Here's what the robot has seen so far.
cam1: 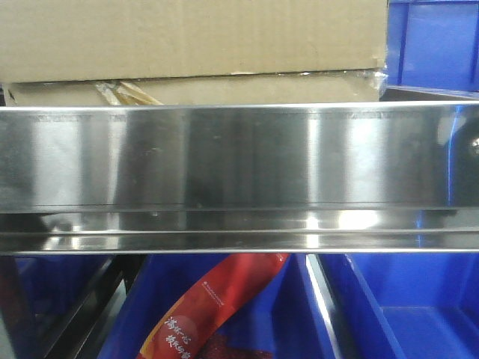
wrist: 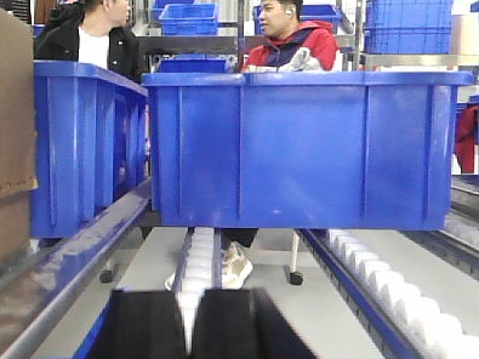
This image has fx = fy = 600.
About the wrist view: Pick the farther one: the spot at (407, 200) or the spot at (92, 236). The spot at (407, 200)
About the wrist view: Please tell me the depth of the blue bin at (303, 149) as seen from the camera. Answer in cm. 67.5 cm
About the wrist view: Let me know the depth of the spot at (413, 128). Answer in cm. 67.5 cm
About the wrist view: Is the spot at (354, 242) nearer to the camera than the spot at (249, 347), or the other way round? The spot at (249, 347)
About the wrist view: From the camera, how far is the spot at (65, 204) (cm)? 61.6 cm
